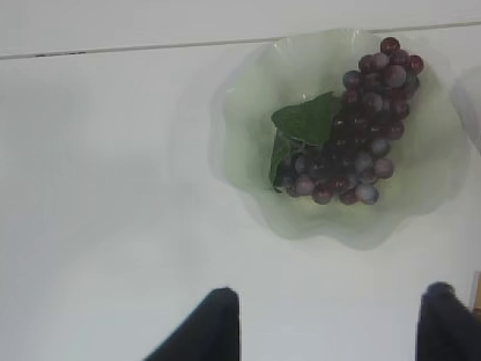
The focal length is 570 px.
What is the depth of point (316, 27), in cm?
62.0
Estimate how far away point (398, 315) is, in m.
0.511
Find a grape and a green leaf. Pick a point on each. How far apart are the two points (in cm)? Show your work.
Grape: at (368, 194), depth ≈ 51.8 cm
Green leaf: at (306, 120), depth ≈ 51.5 cm
Offset across the image ≈ 8.7 cm
Depth offset = 51.8 - 51.5 = 0.3 cm
Total distance = √(offset across the image² + depth offset²) = √(8.7² + 0.3²) = 8.7 cm
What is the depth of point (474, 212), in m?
0.547
